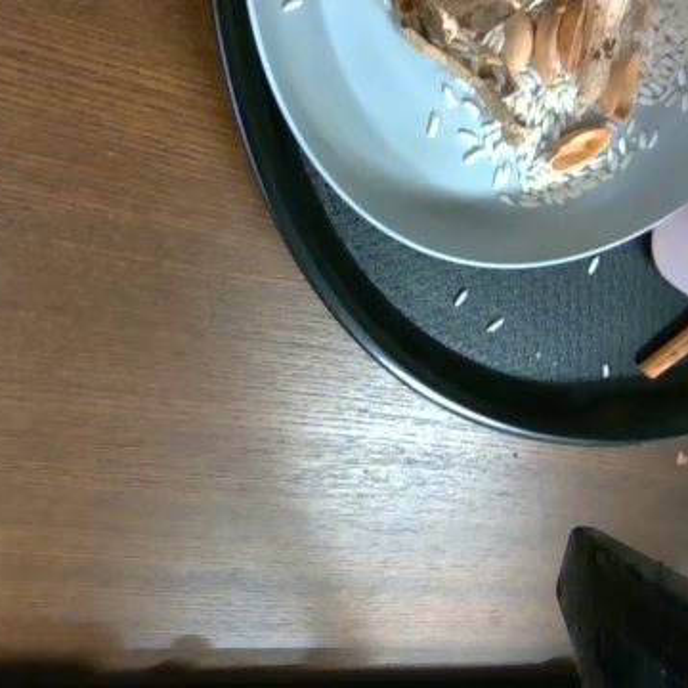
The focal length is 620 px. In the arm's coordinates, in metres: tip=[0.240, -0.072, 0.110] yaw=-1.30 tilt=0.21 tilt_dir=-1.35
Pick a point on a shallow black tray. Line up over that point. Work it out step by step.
Shallow black tray: at (515, 379)
Spot straight below the gripper: (185, 282)
Gap right in the picture ≈ 0.128 m
Gap up in the picture ≈ -0.049 m
Picture right, in the arm's axes = (cos(yaw), sin(yaw)) = (cos(-1.30), sin(-1.30)) = (0.267, -0.964)
Picture up, in the arm's axes = (-sin(yaw), cos(yaw)) = (0.964, 0.267)
Move = gap right × picture right + gap up × picture up = 0.128 × (0.267, -0.964) + (-0.049) × (0.964, 0.267) = (-0.013, -0.136) m
New position = tip + move = (0.240, -0.072) + (-0.013, -0.136) = (0.227, -0.208) m
Length of the move = √((-0.013)² + (-0.136)²) = 0.137 m
Lined up already (within 0.02 m)? 0.137 ≥ 0.02, so no
